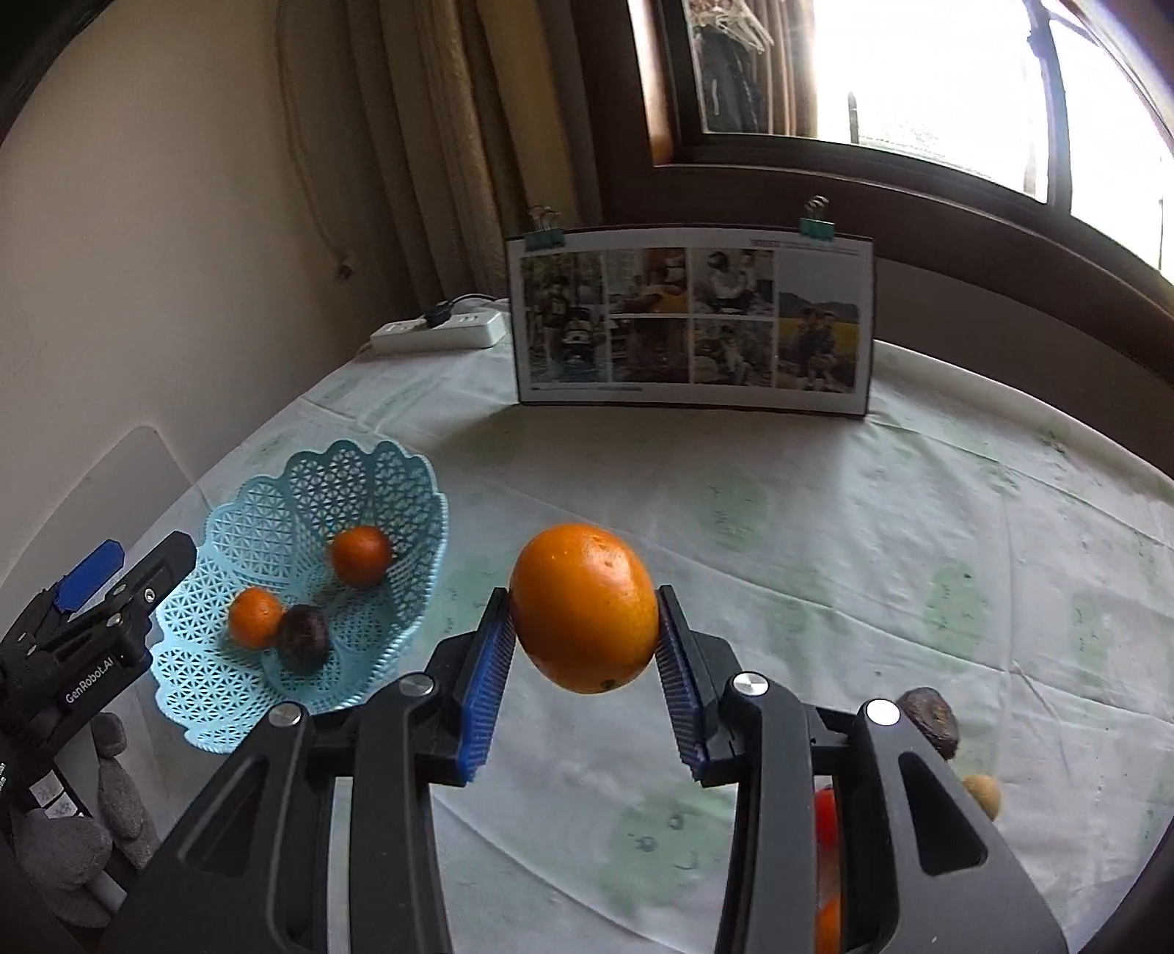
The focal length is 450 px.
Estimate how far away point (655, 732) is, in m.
0.17
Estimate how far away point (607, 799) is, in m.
0.15
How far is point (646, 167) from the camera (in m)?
0.62
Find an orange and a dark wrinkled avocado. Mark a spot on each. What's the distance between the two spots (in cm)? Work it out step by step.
Orange: at (585, 614), depth ≈ 9.5 cm
Dark wrinkled avocado: at (303, 634), depth ≈ 19.9 cm
Gap across the image ≈ 15.9 cm
Depth gap = 19.9 - 9.5 = 10.4 cm
Distance = √(gap across the image² + depth gap²) = √(15.9² + 10.4²) = 19.0 cm
